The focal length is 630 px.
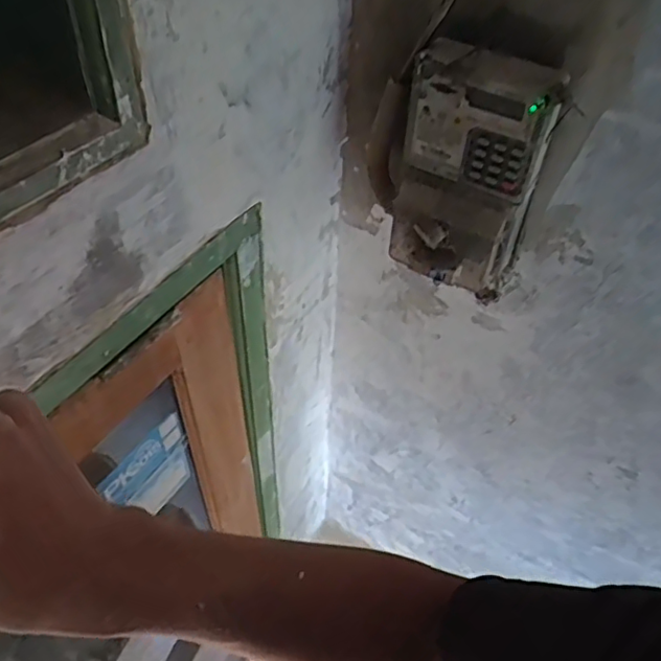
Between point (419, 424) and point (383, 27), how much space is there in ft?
1.682

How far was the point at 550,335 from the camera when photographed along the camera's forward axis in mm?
643

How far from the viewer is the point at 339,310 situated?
0.796 meters

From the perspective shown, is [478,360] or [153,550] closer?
[153,550]

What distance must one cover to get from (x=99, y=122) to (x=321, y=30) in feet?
0.720

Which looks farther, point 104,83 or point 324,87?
point 324,87

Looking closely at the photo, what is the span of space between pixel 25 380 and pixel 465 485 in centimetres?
66.3

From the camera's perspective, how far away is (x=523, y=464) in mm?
803

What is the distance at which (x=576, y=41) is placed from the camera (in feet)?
1.532

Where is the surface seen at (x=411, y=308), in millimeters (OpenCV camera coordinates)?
(92, -26, 721)

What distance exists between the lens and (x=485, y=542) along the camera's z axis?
0.967m

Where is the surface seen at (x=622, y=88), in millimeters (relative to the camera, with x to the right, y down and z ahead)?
(214, -177, 463)

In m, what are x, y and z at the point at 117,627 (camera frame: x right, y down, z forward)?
(-0.086, 0.120, 0.255)

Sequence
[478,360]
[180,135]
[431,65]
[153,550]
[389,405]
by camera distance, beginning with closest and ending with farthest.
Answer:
[153,550], [180,135], [431,65], [478,360], [389,405]

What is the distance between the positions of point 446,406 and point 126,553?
59.5 centimetres

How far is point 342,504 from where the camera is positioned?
45.09 inches

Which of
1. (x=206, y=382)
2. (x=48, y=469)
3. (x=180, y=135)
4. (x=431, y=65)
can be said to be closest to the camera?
(x=48, y=469)

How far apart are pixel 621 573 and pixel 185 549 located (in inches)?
29.18

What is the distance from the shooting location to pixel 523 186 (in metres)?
0.508

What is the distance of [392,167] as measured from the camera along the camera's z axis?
576 millimetres

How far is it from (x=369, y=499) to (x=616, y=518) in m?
0.425

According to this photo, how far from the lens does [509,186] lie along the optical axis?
1.667ft

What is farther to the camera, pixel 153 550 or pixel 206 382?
pixel 206 382
